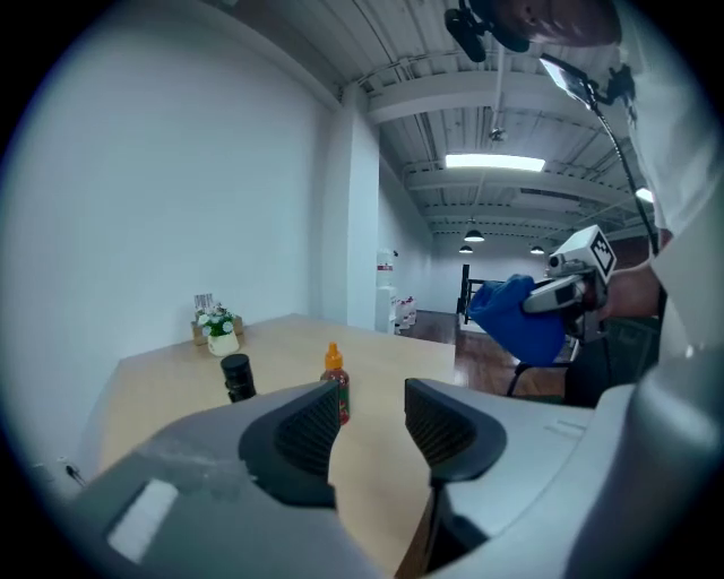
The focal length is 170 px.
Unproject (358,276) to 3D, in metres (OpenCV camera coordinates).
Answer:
(-0.065, -0.125, 1.380)

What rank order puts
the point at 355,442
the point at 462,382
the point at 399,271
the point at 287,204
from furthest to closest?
the point at 399,271, the point at 462,382, the point at 287,204, the point at 355,442

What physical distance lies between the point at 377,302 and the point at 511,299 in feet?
6.13

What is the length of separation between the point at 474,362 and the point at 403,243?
235.1cm

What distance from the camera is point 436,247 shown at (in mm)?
4984

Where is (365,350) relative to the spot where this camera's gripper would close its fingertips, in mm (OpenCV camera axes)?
(-8, 170, 525)

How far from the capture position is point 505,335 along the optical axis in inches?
7.01

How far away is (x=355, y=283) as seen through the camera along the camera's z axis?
1.36m

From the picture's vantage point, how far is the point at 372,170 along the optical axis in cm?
142.9

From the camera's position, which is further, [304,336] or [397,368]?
[304,336]

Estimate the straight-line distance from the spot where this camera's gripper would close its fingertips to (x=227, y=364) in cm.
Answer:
16.7

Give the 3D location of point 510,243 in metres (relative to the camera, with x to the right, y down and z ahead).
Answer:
(4.300, -1.436, 4.097)

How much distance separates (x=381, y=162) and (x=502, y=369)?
10.139 ft

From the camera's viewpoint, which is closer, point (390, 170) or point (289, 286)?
point (289, 286)

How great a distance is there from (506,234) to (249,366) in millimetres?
6120

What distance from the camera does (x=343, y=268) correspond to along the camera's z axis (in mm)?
1260

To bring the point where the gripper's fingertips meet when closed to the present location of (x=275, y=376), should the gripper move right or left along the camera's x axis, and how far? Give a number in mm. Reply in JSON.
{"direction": "left", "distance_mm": 273}

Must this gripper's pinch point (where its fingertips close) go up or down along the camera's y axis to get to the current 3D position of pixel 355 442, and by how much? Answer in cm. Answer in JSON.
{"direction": "down", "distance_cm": 22.6}

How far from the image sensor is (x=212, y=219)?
603 mm

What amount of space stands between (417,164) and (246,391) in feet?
11.38

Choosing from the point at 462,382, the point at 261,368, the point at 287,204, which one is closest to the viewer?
the point at 261,368

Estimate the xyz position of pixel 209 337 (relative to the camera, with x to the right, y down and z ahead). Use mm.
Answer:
(-541, 159, 460)

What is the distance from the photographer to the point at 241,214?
731mm

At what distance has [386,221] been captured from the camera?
2522 millimetres

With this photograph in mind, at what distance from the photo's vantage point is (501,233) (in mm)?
4177

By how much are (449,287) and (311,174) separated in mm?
4888

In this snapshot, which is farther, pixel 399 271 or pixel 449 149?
pixel 399 271
